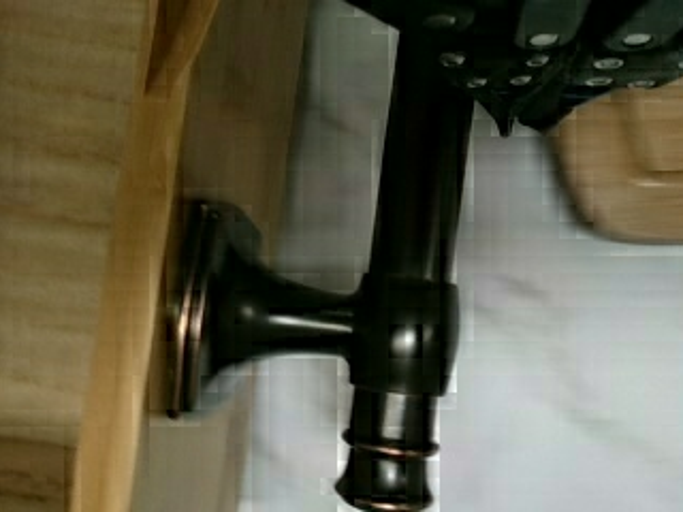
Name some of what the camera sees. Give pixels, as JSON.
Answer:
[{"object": "dark bar handle", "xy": [413, 265]}]

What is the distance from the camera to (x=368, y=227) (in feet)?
0.838

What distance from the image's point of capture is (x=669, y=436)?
22.7 cm

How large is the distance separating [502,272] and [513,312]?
0.015 m

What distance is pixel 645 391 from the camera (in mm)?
229

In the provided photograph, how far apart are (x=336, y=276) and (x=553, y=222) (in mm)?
84

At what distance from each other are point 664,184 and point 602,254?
3.3 centimetres

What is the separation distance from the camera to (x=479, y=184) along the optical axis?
244 mm

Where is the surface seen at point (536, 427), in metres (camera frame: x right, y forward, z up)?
(0.070, 0.233, -0.062)

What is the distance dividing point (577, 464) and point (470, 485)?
0.039 m

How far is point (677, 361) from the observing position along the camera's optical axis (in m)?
0.228

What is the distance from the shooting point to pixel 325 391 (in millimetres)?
252

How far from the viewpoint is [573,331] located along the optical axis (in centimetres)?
23.4

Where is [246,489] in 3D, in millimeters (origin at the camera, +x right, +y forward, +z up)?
(-35, 248, -86)

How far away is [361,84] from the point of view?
0.256 metres
